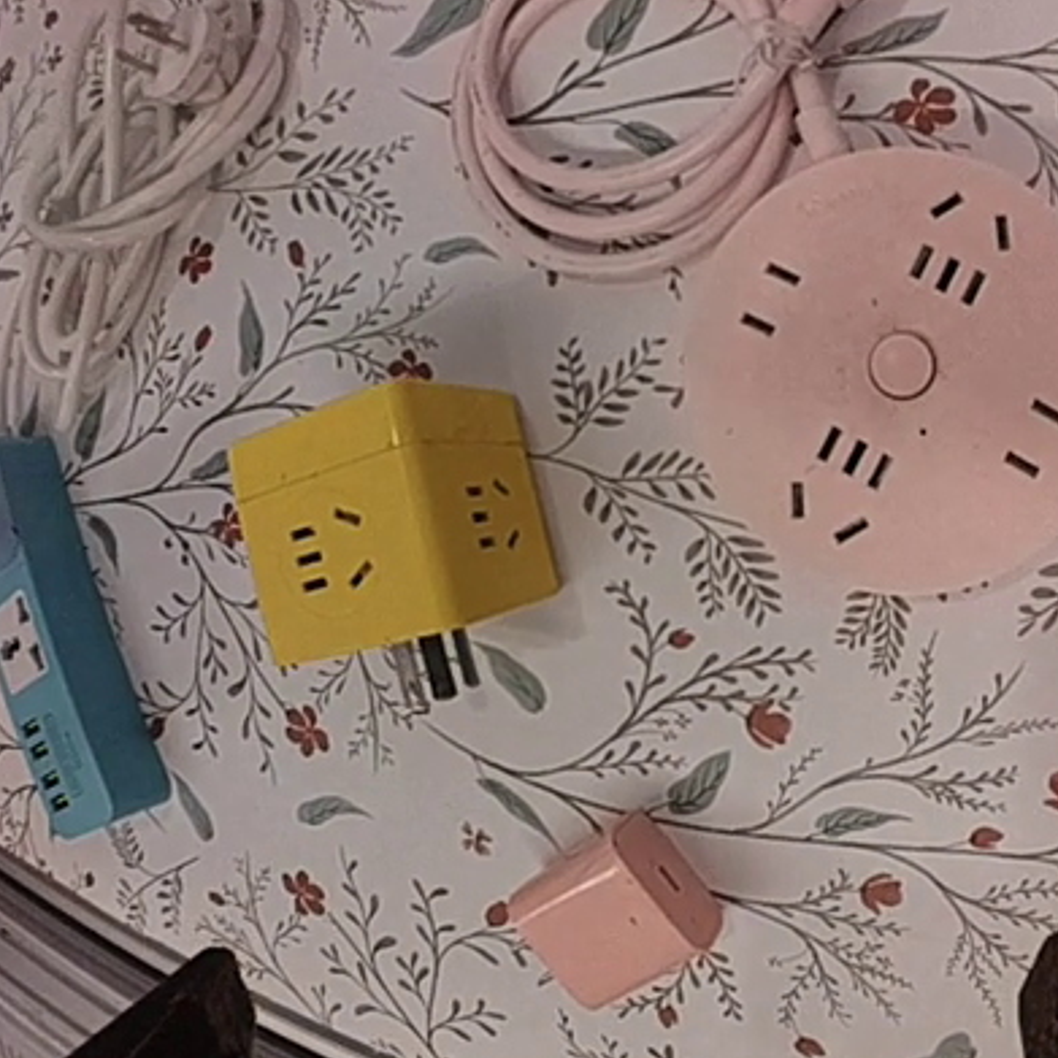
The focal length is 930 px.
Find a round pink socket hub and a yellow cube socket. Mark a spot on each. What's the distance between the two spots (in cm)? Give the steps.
Round pink socket hub: pixel (907, 358), depth ≈ 19.0 cm
Yellow cube socket: pixel (391, 510), depth ≈ 20.3 cm
Offset in the image plane ≈ 11.8 cm
Depth offset = 20.3 - 19.0 = 1.3 cm
Straight-line distance = sqrt(offset in the image plane^2 + depth offset^2) = sqrt(11.8^2 + 1.3^2) = 11.9 cm
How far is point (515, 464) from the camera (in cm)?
24.4
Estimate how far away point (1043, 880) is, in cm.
21.5
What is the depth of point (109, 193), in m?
0.268
